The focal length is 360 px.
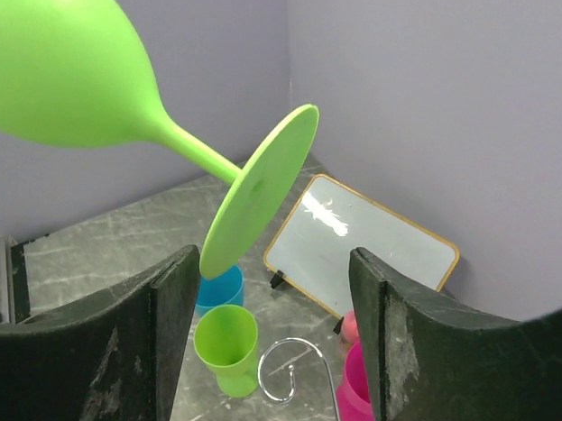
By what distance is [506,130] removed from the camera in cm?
45.2

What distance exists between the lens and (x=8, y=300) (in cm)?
67.9

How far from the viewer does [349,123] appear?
752mm

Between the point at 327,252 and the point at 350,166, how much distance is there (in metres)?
0.251

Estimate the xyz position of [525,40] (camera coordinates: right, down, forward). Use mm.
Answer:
(277, -193, 391)

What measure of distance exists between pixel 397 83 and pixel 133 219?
2.048ft

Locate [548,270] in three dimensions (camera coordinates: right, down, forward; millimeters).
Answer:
(368, 83, 476)

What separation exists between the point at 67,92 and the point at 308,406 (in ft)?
1.832

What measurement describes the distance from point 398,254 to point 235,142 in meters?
0.521

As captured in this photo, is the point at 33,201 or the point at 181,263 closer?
the point at 181,263

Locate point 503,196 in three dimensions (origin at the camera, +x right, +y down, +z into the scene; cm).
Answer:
(31.7, -2.1, 49.4)

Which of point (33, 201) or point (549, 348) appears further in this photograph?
point (33, 201)

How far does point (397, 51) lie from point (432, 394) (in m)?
0.597

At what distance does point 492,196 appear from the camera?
510 millimetres

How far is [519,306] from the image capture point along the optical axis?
543mm

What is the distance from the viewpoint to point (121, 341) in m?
0.082

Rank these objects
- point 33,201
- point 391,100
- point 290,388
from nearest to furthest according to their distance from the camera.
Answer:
1. point 290,388
2. point 391,100
3. point 33,201

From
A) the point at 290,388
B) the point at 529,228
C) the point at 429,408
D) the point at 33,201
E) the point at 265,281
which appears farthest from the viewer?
the point at 33,201

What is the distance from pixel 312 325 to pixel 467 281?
289 millimetres

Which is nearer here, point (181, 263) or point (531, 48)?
point (181, 263)

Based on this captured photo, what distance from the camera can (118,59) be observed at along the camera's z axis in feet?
0.441

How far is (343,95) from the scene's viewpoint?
2.400 feet

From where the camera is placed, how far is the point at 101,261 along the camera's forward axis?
0.738 m
